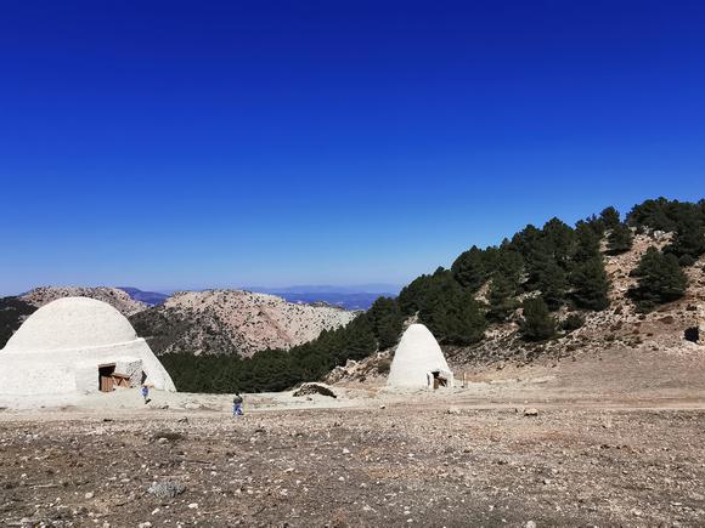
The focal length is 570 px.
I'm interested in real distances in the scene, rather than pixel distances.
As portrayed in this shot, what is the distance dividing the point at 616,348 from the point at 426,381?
12.8 metres

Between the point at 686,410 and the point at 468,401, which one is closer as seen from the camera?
the point at 686,410

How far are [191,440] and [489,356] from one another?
89.1ft

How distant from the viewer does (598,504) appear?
34.1ft

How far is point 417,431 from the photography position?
17.2 metres

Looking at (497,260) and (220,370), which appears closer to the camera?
(220,370)

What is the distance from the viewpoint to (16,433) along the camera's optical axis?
17.1 m

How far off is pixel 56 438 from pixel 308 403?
1142cm

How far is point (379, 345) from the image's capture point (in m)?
51.4

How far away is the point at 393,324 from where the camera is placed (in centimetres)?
5185

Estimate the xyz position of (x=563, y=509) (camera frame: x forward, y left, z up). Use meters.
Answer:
(10.16, -3.84, -4.47)

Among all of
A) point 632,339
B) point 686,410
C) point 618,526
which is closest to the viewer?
point 618,526

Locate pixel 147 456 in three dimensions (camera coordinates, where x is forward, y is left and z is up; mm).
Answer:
(13942, 4935, -4680)

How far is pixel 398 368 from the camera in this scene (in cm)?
2970

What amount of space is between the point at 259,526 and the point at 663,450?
35.0 feet

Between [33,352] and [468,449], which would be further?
[33,352]

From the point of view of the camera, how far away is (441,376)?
2931 cm

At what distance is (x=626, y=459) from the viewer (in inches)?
532

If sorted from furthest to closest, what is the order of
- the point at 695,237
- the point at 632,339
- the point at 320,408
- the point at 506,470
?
the point at 695,237 > the point at 632,339 > the point at 320,408 > the point at 506,470

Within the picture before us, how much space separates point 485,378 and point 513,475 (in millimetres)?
20360

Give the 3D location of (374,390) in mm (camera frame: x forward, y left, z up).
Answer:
(28957, -1175, -6469)

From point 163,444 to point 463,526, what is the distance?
9194 mm

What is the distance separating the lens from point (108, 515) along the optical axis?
9850mm
